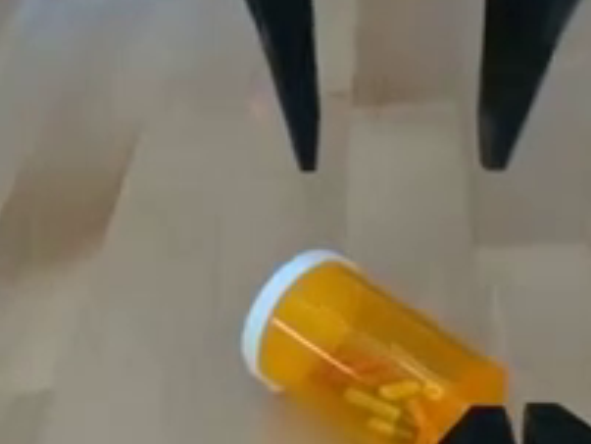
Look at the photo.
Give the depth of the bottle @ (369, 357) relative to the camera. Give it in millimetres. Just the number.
269

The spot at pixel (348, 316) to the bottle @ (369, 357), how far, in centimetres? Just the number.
1.3

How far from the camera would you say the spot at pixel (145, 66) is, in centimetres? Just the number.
48.2

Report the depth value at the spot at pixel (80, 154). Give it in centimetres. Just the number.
42.6

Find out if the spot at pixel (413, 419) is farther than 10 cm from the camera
Yes

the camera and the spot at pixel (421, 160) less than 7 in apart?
No

